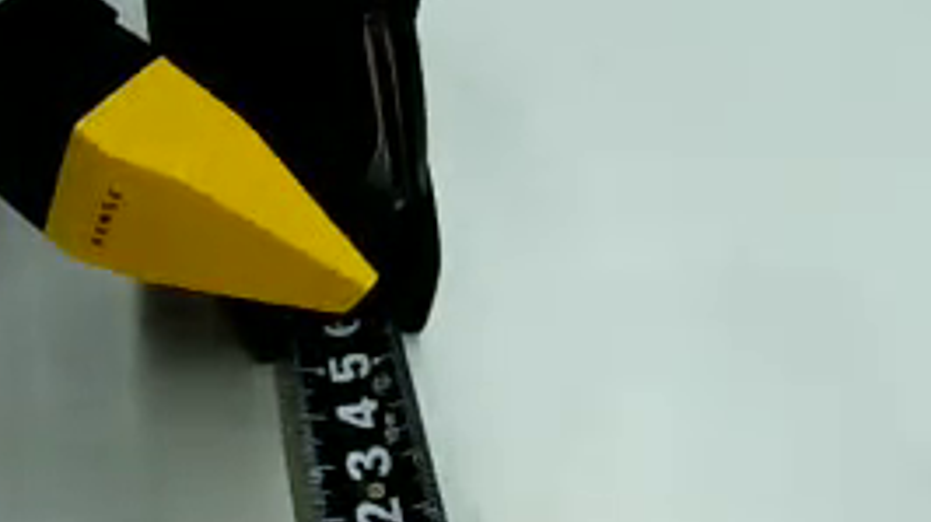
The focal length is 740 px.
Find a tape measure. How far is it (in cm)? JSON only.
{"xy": [372, 516], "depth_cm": 11.0}
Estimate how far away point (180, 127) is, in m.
0.102
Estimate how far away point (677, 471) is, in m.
0.139
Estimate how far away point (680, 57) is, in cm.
21.3
